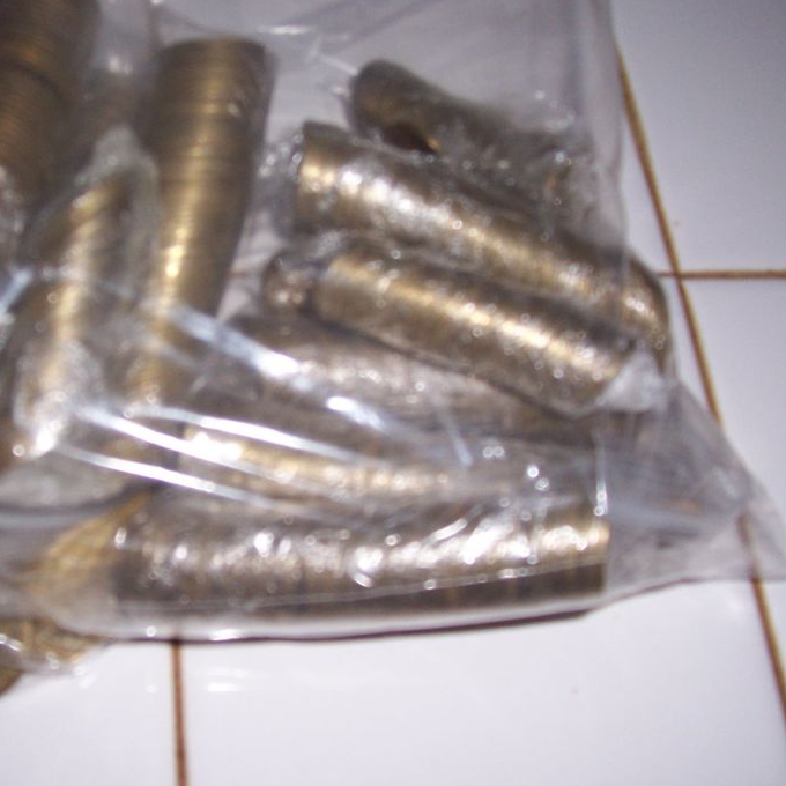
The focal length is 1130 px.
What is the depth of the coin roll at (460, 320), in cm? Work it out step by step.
Edge pixels: (276, 258), (654, 400)
Physical size ≈ 7.3 cm
Apparent size = √((654 - 276)² + (400 - 258)²) = 404 px
Depth = focal length × physical size / apparent size = 1130 × 7.3 / 404 = 20.4 cm
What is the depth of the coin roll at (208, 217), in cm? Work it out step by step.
Edge pixels: (222, 38), (149, 400)
Physical size ≈ 7.0 cm
Apparent size = √((222 - 149)² + (400 - 38)²) = 369 px
Depth = focal length × physical size / apparent size = 1130 × 7.0 / 369 = 21.4 cm
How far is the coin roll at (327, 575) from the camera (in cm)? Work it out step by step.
Edge pixels: (112, 568), (605, 565)
Physical size ≈ 8.4 cm
Apparent size = √((605 - 112)² + (568 - 565)²) = 493 px
Depth = focal length × physical size / apparent size = 1130 × 8.4 / 493 = 19.3 cm
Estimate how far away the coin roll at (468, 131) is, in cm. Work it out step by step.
Edge pixels: (350, 85), (587, 190)
Physical size ≈ 5.4 cm
Apparent size = √((587 - 350)² + (190 - 85)²) = 259 px
Depth = focal length × physical size / apparent size = 1130 × 5.4 / 259 = 23.6 cm
